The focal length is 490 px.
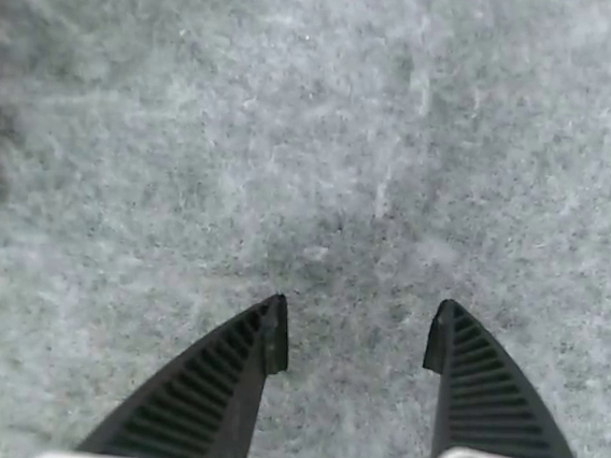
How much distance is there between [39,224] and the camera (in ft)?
0.422

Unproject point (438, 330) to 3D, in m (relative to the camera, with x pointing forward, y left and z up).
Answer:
(0.115, -0.031, -0.024)

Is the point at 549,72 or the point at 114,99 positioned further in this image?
the point at 549,72

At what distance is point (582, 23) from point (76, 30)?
0.151 meters

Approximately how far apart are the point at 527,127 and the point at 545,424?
0.099 metres

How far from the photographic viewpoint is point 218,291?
137 mm

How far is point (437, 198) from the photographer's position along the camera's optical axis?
14.9cm

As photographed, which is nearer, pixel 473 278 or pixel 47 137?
pixel 47 137

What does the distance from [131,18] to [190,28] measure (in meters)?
0.015

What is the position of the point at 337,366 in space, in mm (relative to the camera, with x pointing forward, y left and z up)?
(144, -9, -40)

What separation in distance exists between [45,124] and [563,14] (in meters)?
0.156

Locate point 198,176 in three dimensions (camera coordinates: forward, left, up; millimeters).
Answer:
(135, 30, 14)

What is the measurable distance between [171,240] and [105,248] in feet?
0.056

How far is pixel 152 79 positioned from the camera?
13.3cm

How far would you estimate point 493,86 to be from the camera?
0.151 meters

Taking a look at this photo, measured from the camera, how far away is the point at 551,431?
0.084m

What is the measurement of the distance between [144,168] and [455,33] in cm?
9.9

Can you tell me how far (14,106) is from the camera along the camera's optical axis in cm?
12.7

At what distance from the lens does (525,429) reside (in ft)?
0.275

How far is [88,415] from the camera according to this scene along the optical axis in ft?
0.430
